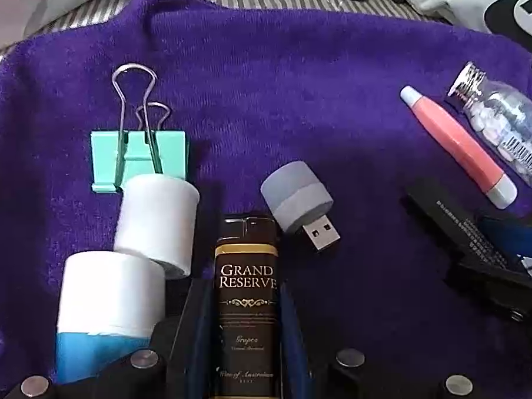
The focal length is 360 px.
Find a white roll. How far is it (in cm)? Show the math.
Location: (160, 205)
Edge pixels: (118, 220), (194, 229)
Span in pixels = sqrt((194 - 118)^2 + (229 - 220)^2) = 77 px
Real span ≈ 2.7 cm
Depth = focal length * real span / span in pixels = 360 * 2.7 / 77 = 12.6 cm
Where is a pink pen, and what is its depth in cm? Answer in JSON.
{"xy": [438, 122], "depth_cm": 17.3}
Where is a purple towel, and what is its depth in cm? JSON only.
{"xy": [261, 90], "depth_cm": 18.3}
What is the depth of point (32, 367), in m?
0.105
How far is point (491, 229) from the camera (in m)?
0.139
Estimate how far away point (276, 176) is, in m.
0.135
